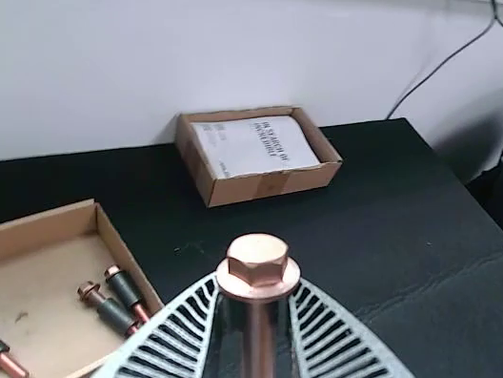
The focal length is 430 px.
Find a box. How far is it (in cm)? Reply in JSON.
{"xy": [247, 187], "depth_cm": 59.5}
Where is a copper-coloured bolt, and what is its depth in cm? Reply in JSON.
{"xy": [13, 368], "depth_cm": 37.9}
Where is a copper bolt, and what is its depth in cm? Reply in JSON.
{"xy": [257, 275], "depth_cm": 11.6}
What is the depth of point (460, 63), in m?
0.87
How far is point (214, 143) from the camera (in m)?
0.61
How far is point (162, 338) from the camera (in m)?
0.10
